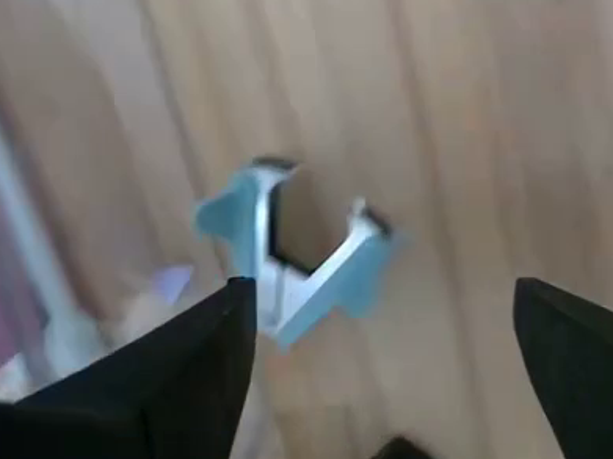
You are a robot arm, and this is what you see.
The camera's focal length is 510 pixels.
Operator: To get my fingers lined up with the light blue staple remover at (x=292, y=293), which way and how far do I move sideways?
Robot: Left by 2.5 cm
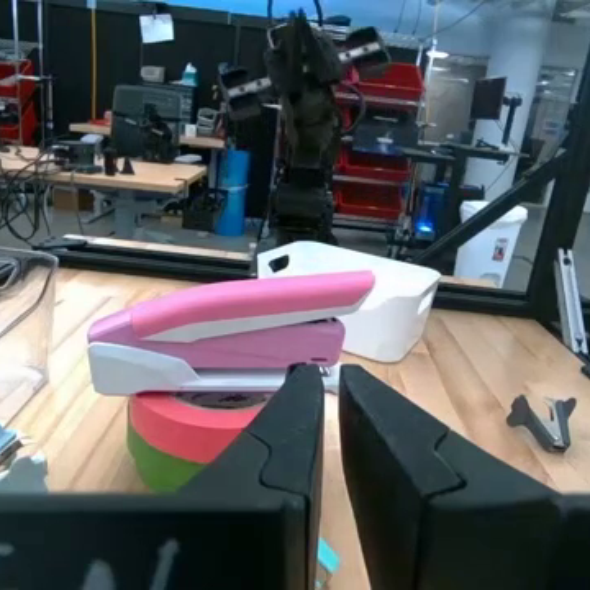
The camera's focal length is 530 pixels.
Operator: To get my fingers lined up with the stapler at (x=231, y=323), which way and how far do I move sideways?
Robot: Left by 4.1 cm
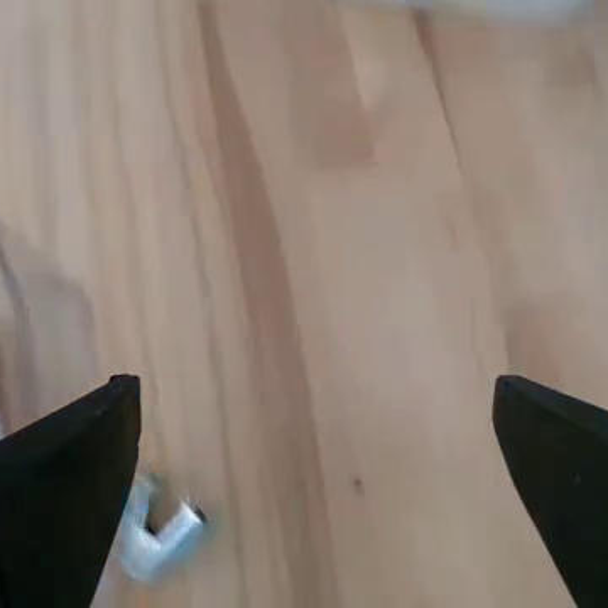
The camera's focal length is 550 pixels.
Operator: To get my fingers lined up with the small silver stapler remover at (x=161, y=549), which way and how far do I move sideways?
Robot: Left by 6.9 cm
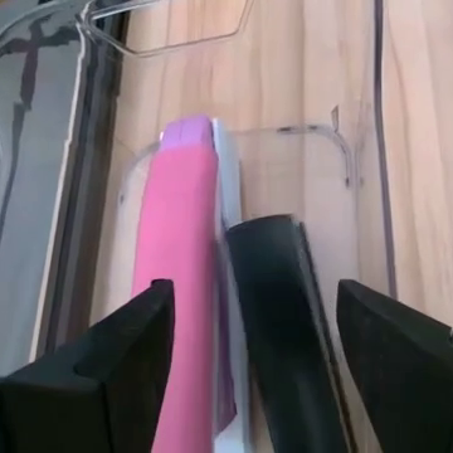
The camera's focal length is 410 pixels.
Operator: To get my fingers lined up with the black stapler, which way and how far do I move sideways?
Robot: Right by 1.0 cm
